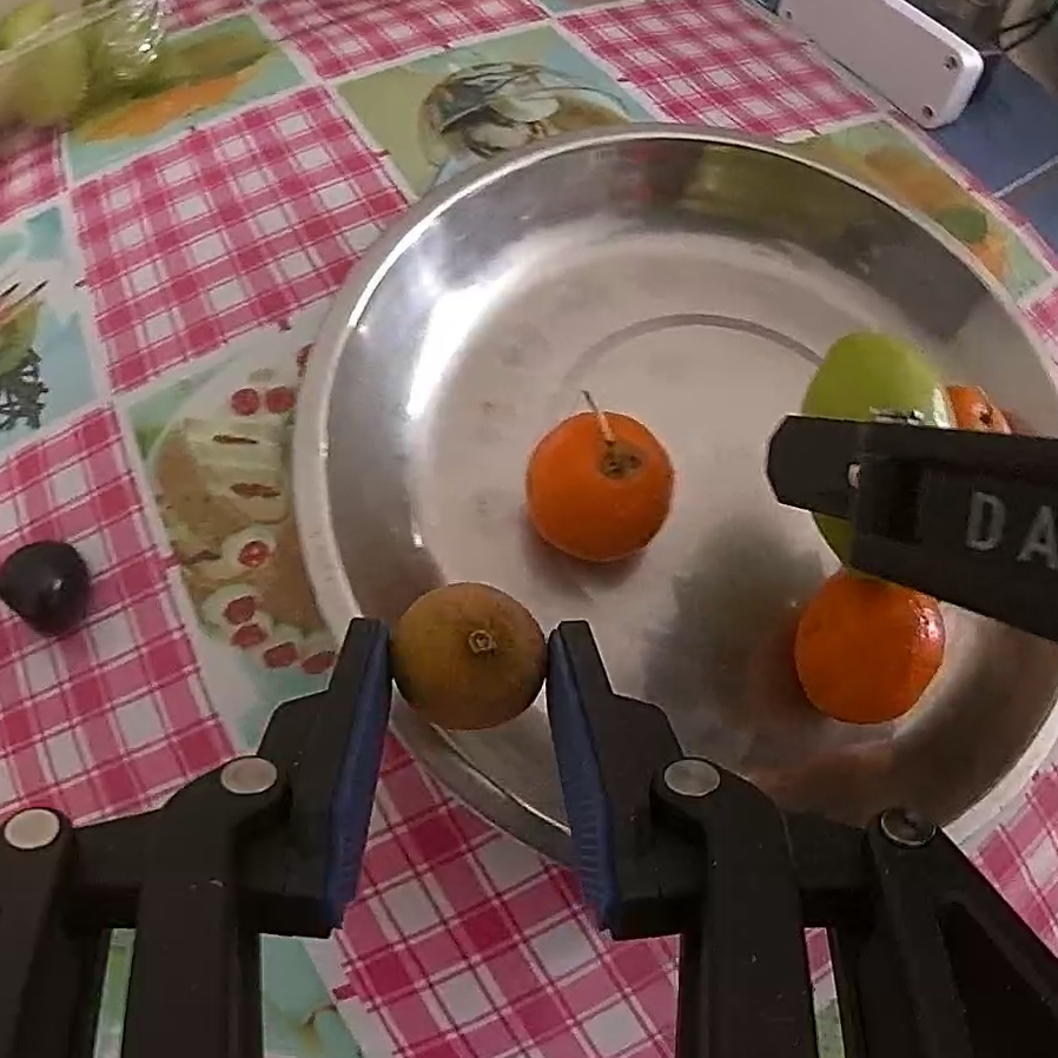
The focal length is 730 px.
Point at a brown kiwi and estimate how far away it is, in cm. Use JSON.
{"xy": [469, 658], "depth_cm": 11.0}
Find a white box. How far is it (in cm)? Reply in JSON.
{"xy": [886, 32], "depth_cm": 27.4}
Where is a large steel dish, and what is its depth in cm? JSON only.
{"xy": [449, 279], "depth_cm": 21.1}
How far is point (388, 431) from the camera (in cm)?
19.1
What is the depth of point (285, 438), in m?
0.206
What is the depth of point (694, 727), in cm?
16.2
